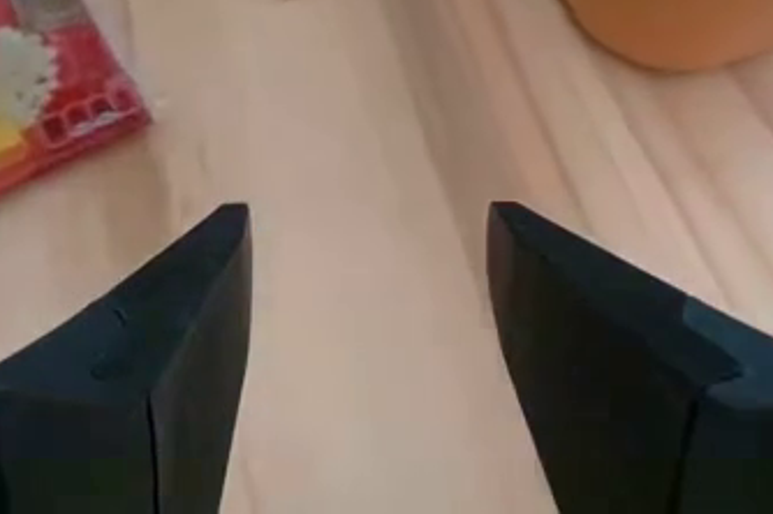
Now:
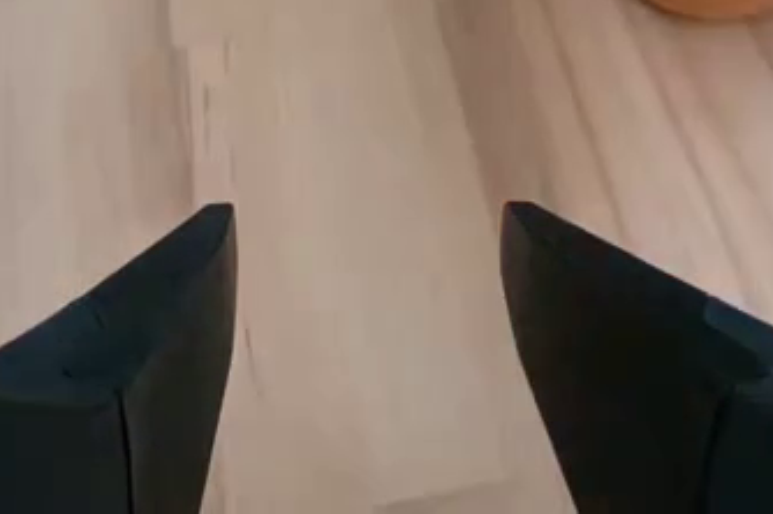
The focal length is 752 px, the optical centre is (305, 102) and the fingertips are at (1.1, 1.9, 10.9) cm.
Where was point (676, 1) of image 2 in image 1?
[650, 56]
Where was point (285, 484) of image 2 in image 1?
out of view
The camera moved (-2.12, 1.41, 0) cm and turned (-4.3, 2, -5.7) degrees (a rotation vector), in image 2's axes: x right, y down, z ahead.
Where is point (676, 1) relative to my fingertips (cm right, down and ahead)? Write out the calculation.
Match in image 1: (650, 56)
Lens distortion: small
Without the rotation = (650, 56) rotated by (4.3, -2, 5.7) degrees = (626, 33)
Shift in x = 626 - 676 = -50 px
Pixels from centre = 626 - 305 = 321 px
Depth = (focal length · move right - pixels from centre · move ahead) / shift = (752 · (-2.12) - 321 · 0) / (-50) = (-1594.24 - 0) / (-50) = -1594.24 / (-50) = 31.9 cm
Right of the camera ≈ 15.9 cm
Down from the camera ≈ -4.3 cm
Offset = (right, down, depth) - fingertips = (15.9, -4.3, 31.9) - (1.1, 1.9, 10.9) = (14.8, -6.2, 21.0) cm
Would the fingertips close on that exact spot? no
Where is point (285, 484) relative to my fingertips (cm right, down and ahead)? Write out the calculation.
Match in image 1: out of view, so can't triangulate
Depth ≈ 23.8 cm
Right of the camera = (x - centre x) · depth / focal length = (285 - 305) · 23.8 / 752 = -0.6 cm
Down from the camera = (y - centre y) · depth / focal length = (484 - 102) · 23.8 / 752 = 12.1 cm
Offset = (right, down, depth) - fingertips = (-0.6, 12.1, 23.8) - (1.1, 1.9, 10.9) = (-1.7, 10.2, 12.9) cm
Would the fingertips close on that exact spot? no
